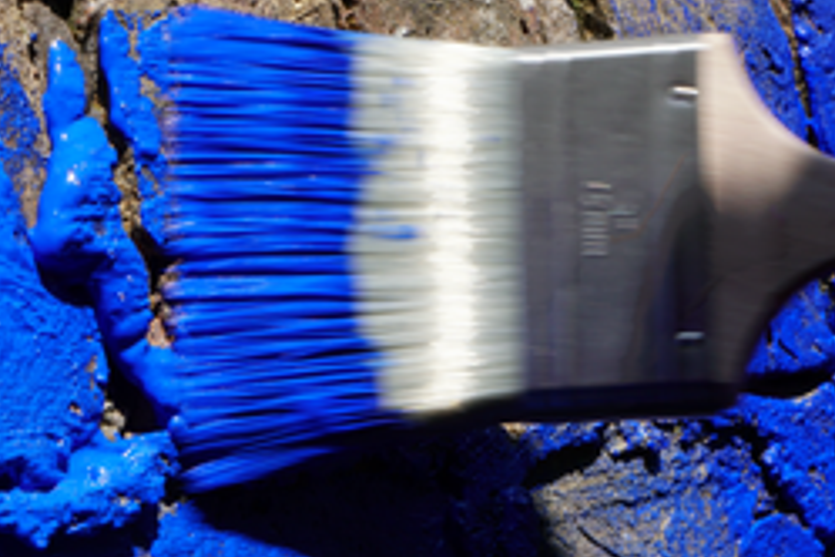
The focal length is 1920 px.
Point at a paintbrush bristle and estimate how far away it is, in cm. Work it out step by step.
Pixel: (337, 236)
Endpoints: (313, 454), (357, 35)
Size in the image = √((357 − 313)² + (454 − 35)²) = 421 px
True size ≈ 8.2 cm
Depth = focal length × true size ÷ size in the image = 1920 × 8.2 ÷ 421 = 37.4 cm
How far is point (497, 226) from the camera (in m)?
0.36
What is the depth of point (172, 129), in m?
0.39
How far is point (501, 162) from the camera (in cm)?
36.1
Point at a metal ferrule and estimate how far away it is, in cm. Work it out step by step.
Pixel: (615, 229)
Endpoints: (608, 45), (628, 411)
Size in the image = √((628 − 608)² + (411 − 45)²) = 367 px
True size ≈ 6.7 cm
Depth = focal length × true size ÷ size in the image = 1920 × 6.7 ÷ 367 = 35.1 cm
